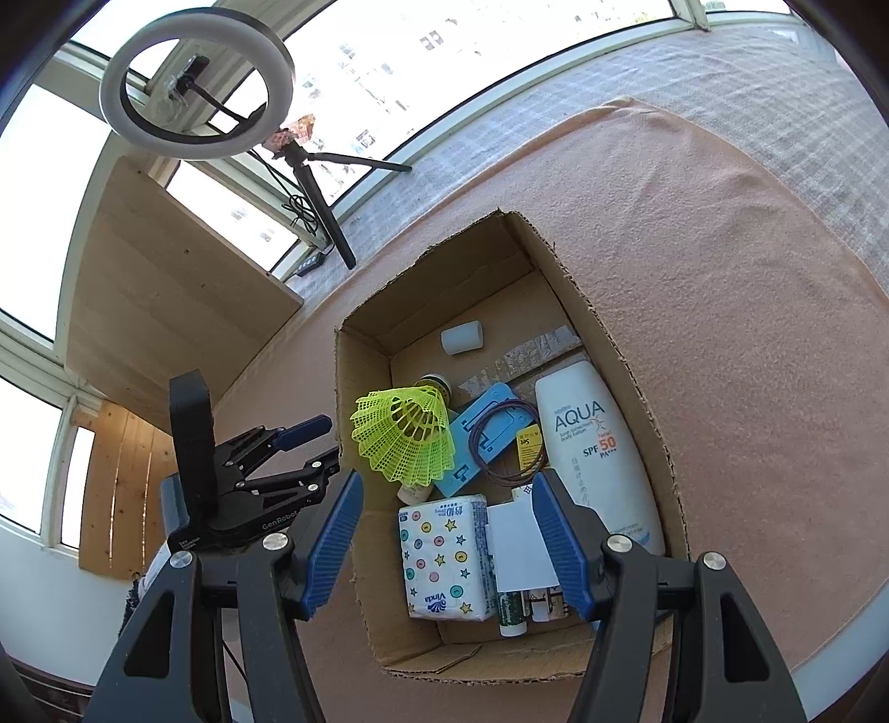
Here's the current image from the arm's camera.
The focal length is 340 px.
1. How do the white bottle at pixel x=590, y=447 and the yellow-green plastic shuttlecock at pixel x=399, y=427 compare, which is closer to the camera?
white bottle
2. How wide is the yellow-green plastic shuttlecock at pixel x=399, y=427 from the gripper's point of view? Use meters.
0.056
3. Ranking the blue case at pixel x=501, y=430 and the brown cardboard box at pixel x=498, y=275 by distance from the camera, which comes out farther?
brown cardboard box
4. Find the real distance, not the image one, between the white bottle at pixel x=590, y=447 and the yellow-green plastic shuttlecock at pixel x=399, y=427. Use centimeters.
10.9
